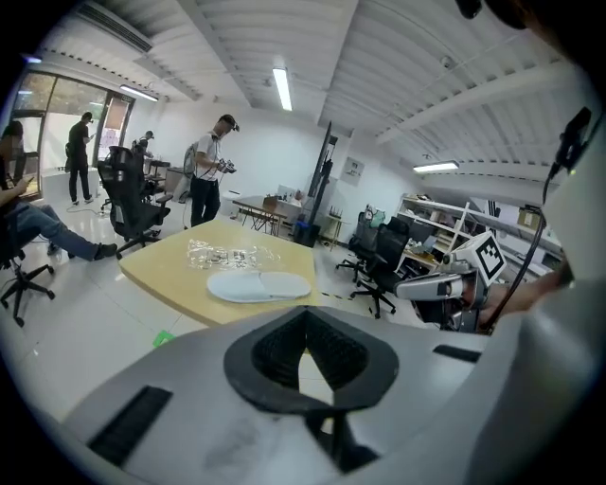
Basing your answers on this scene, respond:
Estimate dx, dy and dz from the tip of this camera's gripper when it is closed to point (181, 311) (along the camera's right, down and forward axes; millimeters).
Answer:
(-291, 113, 138)

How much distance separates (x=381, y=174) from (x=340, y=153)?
4.013 ft

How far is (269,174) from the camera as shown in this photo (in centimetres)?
320.8

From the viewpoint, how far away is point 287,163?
3.155m

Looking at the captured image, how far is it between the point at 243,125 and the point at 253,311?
4.025 m

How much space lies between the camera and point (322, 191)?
69.65 inches

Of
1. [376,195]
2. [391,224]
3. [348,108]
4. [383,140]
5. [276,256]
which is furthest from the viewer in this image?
[376,195]

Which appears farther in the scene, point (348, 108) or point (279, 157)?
point (279, 157)

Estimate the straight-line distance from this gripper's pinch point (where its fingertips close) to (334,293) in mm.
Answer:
1864

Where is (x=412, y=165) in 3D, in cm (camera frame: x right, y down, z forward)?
(317.0, -216.7, 335.1)

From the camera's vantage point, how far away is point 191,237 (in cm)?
51.7

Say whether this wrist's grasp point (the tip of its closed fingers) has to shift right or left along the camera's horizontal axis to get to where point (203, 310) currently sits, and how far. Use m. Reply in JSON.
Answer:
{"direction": "left", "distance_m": 0.239}

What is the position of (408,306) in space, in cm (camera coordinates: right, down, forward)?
(172.4, 112.2, 193.8)

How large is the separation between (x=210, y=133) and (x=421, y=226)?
12.209 ft

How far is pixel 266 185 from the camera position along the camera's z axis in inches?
129.03

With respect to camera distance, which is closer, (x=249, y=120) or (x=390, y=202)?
(x=249, y=120)

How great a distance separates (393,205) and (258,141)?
12.855 ft

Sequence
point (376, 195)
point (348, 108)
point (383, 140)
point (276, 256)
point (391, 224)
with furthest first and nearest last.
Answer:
point (376, 195) → point (383, 140) → point (348, 108) → point (391, 224) → point (276, 256)

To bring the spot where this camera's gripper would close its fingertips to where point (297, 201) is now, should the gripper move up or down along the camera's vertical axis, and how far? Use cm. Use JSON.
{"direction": "up", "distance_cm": 77.4}

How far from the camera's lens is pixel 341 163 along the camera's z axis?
10.620 ft

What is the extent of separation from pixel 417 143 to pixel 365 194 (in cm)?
174.7

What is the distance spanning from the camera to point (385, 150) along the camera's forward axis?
10.340ft

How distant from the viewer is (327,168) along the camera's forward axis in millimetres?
1656

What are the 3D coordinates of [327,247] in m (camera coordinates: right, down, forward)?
(0.534, 0.209, 3.338)

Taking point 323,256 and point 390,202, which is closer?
point 323,256

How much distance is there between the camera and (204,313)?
26.2 centimetres

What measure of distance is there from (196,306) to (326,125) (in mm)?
4029
